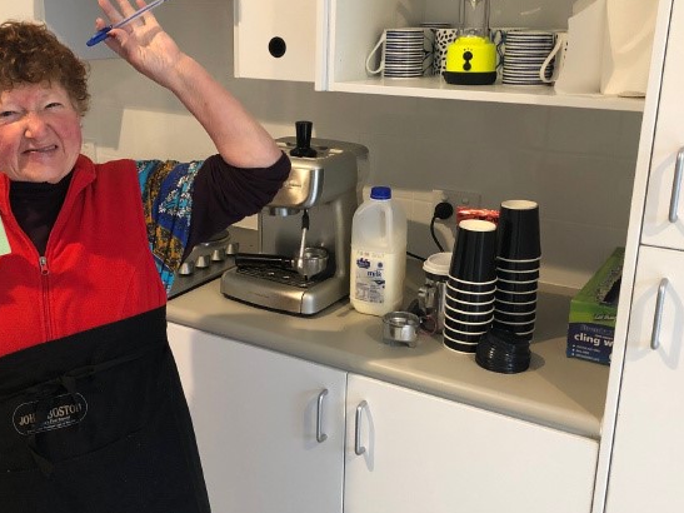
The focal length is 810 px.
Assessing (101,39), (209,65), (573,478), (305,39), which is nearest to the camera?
(101,39)

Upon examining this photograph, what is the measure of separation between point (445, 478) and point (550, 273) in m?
0.64

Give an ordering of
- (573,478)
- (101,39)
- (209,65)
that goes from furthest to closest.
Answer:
(209,65), (573,478), (101,39)

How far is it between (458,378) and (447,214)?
0.61m

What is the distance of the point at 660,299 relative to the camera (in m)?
1.28

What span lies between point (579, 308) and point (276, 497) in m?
0.75

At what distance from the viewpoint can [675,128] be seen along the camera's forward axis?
48.0 inches

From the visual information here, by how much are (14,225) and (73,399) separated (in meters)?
0.29

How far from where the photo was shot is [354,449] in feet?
5.38

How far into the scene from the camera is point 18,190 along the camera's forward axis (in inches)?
49.7

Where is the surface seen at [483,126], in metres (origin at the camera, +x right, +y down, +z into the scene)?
(0.34, -0.31, 1.97)

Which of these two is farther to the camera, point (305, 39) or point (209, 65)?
point (209, 65)

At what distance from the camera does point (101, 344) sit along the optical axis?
4.22ft

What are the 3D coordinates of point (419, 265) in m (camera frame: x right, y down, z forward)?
(0.20, 0.02, 2.08)

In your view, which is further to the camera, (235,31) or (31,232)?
(235,31)

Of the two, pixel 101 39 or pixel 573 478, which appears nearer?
pixel 101 39

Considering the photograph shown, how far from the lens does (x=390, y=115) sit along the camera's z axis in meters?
2.08

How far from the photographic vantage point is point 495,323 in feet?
5.36

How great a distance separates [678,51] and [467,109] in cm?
81

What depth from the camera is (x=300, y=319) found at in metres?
1.75

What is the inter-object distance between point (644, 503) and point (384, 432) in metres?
0.47

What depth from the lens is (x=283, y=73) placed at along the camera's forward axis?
1.77 m

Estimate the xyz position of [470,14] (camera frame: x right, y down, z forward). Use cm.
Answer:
(28, -53, 179)
